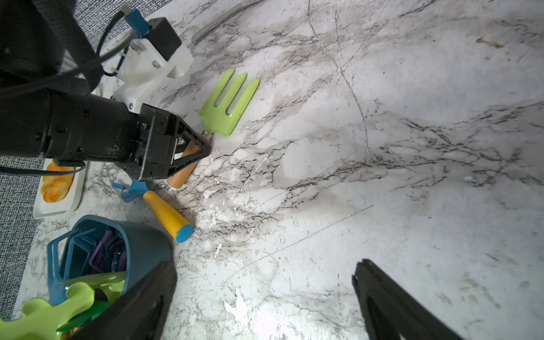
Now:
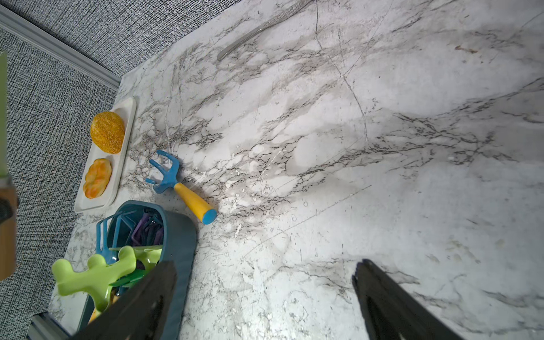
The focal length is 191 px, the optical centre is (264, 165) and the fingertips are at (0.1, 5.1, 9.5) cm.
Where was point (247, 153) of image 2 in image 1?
[228, 159]
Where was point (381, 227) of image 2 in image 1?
[384, 257]
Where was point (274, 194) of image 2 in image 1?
[259, 209]
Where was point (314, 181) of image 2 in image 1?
[306, 196]
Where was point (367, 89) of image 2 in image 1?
[369, 87]
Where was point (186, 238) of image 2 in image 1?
[158, 257]
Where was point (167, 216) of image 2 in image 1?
[131, 237]
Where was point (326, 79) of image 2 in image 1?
[320, 73]
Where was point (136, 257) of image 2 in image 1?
[95, 288]
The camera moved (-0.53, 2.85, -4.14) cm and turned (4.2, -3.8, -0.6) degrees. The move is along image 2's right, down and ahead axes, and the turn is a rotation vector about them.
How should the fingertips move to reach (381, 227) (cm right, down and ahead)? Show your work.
In image 1: (384, 257)
Lens distortion: small
Without the rotation = (384, 257) rotated by (-4.2, 3.8, 0.6) degrees = (407, 281)
Disparity in y = 281 - 227 = 54 px
Pixels from centre = 281 - 165 = 116 px
Depth = (focal length * move down - pixels from centre * move ahead) / disparity = (191 * 2.85 - 116 * (-4.14)) / 54 = (544.35 - (-480.24)) / 54 = 1024.59 / 54 = 19.0 cm
Right of the camera ≈ 11.7 cm
Down from the camera ≈ 5.8 cm
From the fingertips = (right, down, depth) - fingertips = (11.7, 5.8, 19.0) - (0.1, 5.1, 9.5) = (11.6, 0.7, 9.5) cm
Would the fingertips close on that exact spot? no
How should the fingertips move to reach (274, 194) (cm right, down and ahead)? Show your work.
In image 1: (259, 209)
Lens distortion: small
Without the rotation = (259, 209) rotated by (-4.2, 3.8, 0.6) degrees = (271, 224)
Disparity in y = 224 - 194 = 30 px
Pixels from centre = 224 - 165 = 59 px
Depth = (focal length * move down - pixels from centre * move ahead) / disparity = (191 * 2.85 - 59 * (-4.14)) / 30 = (544.35 - (-244.26)) / 30 = 788.61 / 30 = 26.3 cm
Right of the camera ≈ 1.4 cm
Down from the camera ≈ 3.7 cm
From the fingertips = (right, down, depth) - fingertips = (1.4, 3.7, 26.3) - (0.1, 5.1, 9.5) = (1.3, -1.4, 16.8) cm
Would the fingertips close on that exact spot? no
